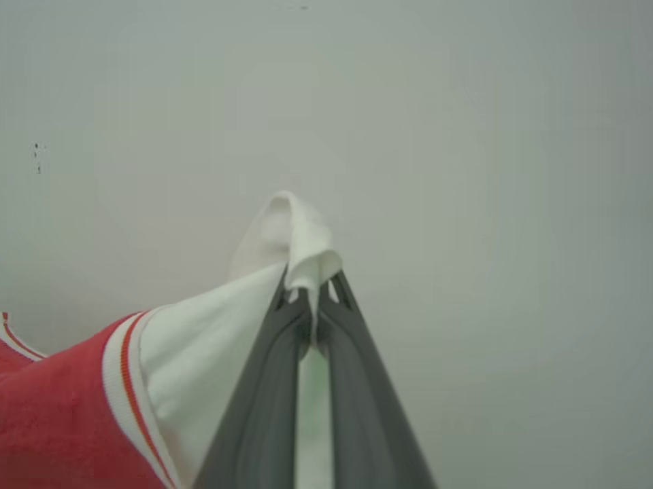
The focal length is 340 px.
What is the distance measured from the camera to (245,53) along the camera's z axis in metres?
0.327

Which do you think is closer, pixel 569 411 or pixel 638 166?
pixel 638 166

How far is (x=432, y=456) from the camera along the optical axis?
383 millimetres

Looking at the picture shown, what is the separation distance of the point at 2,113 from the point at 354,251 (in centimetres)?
42.7

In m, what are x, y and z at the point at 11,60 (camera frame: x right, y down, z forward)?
(-0.350, -0.206, 0.334)

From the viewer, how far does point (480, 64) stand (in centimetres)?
31.5

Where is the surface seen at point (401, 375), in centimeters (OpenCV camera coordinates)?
(8.3, 14.5, 37.1)

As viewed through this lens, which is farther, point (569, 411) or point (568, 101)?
point (569, 411)

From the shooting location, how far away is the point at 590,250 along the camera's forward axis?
1.128 ft

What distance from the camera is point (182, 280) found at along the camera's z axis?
36.7 cm

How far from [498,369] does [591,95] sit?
285 millimetres

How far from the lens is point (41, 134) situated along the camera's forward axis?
34.6cm

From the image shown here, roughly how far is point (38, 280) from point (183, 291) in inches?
7.23

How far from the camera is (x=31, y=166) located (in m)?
0.353

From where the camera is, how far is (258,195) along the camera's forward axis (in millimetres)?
349

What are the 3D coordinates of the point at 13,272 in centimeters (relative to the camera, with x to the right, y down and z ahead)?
(-37.8, 3.4, 37.4)

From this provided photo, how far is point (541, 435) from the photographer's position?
37.5 centimetres

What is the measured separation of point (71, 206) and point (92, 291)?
0.102 metres

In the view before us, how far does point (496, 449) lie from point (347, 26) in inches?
18.93

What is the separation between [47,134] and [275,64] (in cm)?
26.7
